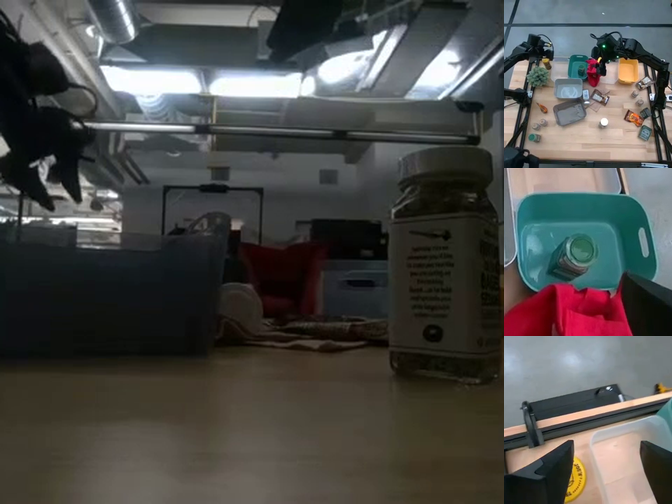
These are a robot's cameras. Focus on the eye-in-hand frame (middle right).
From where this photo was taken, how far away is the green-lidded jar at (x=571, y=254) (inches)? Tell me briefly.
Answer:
Measured from the camera, the green-lidded jar at (x=571, y=254) is 13.5 in away.
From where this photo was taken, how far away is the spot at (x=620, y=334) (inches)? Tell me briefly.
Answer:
Measured from the camera, the spot at (x=620, y=334) is 14.1 in away.
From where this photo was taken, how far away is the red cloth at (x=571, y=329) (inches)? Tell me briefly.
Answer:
Measured from the camera, the red cloth at (x=571, y=329) is 13.2 in away.
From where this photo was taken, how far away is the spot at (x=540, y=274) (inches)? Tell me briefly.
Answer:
Measured from the camera, the spot at (x=540, y=274) is 17.0 in away.
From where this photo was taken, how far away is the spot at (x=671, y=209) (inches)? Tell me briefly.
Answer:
Measured from the camera, the spot at (x=671, y=209) is 64.4 in away.
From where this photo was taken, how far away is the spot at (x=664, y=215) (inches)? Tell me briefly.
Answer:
Measured from the camera, the spot at (x=664, y=215) is 63.3 in away.
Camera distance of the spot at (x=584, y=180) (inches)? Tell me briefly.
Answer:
The spot at (x=584, y=180) has a depth from the camera of 20.3 in.
